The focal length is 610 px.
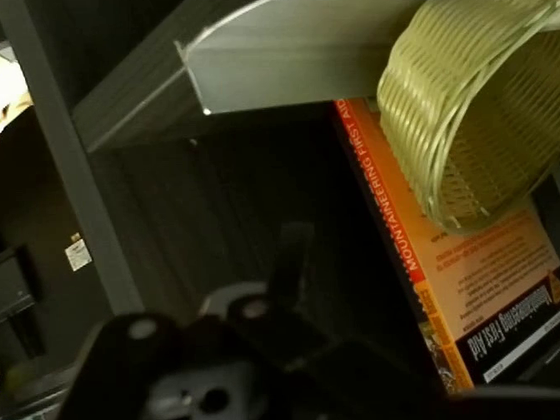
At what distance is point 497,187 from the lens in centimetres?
37.7

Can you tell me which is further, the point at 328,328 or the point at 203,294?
the point at 328,328

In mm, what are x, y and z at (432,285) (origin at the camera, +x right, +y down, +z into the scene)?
(85, 42, 335)

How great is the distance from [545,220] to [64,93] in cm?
33.9

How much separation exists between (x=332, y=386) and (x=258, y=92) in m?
0.196

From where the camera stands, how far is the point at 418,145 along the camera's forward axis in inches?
10.66

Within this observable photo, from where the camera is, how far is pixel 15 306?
2128 millimetres

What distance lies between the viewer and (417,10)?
11.33 inches

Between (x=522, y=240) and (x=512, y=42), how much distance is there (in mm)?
198

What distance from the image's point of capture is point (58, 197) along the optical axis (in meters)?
2.033

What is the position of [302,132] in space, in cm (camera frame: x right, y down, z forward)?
(1.7, -5.9, 46.1)

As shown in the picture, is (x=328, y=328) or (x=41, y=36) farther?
(x=328, y=328)

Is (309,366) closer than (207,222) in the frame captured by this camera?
Yes

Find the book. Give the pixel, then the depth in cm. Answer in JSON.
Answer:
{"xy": [490, 272], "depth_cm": 36.4}

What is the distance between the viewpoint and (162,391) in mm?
101

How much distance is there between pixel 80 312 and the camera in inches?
79.12

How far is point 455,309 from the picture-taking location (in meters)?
0.338

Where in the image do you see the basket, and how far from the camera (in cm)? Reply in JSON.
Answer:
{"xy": [427, 72], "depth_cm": 26.2}

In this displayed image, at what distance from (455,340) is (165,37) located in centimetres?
21.7
